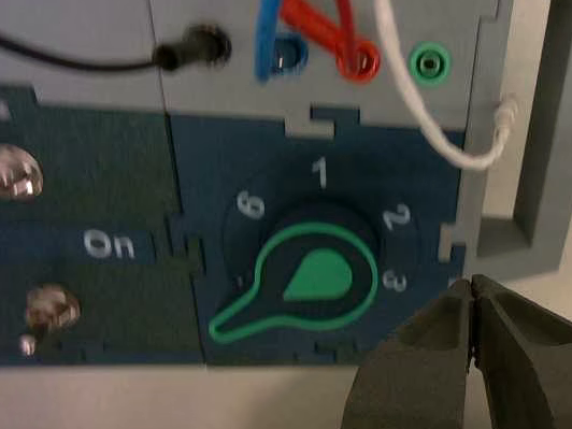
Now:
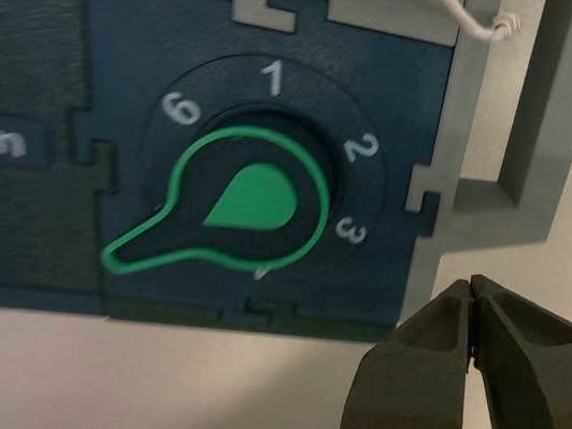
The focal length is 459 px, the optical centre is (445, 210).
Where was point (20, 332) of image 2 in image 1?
hidden
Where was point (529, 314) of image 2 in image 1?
on the gripper
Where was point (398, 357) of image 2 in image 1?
on the gripper
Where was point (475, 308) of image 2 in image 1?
on the gripper
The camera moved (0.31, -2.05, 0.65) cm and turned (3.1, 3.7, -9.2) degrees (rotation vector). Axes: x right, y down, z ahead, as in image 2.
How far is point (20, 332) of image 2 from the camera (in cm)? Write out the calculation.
Match in image 1: hidden, so can't triangulate
Depth ≈ 24.9 cm
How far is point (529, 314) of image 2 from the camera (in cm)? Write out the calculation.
Match in image 1: it moves with the camera, so can't triangulate
Depth ≈ 10.5 cm
